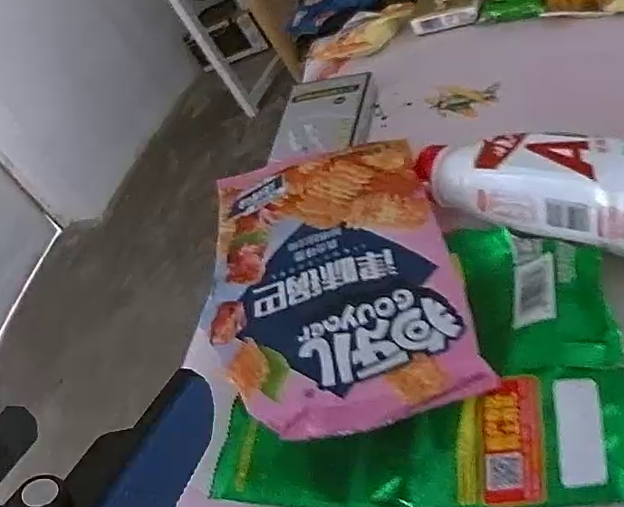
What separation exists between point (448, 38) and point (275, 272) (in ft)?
1.111

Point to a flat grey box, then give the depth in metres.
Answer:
[330, 113], 0.462 metres

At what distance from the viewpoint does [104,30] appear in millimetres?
1923

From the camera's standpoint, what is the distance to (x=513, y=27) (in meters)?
0.469

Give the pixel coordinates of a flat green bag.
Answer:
[511,444]

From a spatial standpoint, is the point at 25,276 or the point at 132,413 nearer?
the point at 132,413

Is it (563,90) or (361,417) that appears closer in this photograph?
(361,417)

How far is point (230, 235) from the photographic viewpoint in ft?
1.123

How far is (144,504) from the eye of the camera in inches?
3.41

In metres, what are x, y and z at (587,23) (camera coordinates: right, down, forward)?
(0.235, -0.205, 0.418)

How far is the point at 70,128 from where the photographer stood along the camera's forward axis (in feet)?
6.097

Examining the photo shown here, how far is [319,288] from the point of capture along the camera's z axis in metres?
0.284

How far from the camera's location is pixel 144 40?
2.060m

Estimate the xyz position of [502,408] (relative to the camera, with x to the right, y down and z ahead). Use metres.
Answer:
(0.082, 0.070, 0.231)

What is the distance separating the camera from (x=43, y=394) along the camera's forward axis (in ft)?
4.693

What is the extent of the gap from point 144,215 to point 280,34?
1004 mm

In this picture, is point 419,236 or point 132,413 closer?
point 419,236

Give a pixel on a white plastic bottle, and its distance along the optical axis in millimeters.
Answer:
(601, 194), 237 millimeters

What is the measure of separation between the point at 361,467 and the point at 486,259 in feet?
0.417

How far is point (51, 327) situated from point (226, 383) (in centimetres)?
148.0
